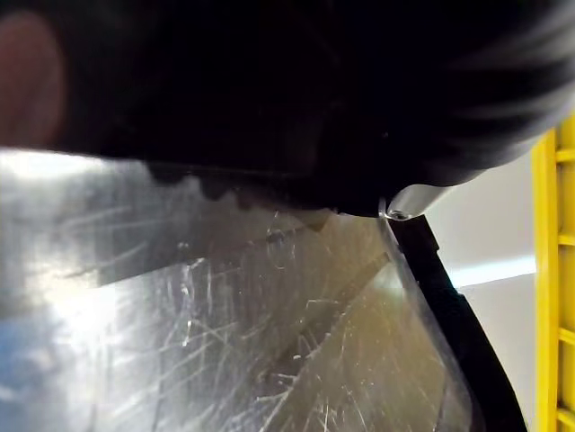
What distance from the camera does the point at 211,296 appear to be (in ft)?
0.213

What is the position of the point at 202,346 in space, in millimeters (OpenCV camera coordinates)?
(-21, 27, 61)

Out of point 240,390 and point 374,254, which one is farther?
point 374,254

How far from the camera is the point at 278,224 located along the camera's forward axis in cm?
8.9

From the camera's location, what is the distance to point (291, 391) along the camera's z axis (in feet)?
0.266

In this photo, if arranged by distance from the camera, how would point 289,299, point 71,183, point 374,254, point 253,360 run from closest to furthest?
point 71,183, point 253,360, point 289,299, point 374,254

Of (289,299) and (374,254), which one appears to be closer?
(289,299)

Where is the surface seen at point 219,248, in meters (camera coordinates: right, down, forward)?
(-0.019, 0.006, 0.069)

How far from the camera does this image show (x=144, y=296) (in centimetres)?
5.4

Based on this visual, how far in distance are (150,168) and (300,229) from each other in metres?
0.064

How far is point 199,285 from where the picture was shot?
0.063 m

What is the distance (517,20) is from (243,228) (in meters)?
0.067

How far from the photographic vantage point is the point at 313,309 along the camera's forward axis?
0.110 m

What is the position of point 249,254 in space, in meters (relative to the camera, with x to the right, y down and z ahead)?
(-0.013, 0.008, 0.076)

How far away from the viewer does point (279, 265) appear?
0.096 metres

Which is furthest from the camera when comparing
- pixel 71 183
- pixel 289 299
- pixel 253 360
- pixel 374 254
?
pixel 374 254

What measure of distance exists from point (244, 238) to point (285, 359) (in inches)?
1.63

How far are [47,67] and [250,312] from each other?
2.57 inches

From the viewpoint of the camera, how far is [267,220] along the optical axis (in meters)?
0.080

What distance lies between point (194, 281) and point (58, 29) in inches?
2.08

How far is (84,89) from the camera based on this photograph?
0.165ft

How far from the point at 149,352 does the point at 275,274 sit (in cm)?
4.6
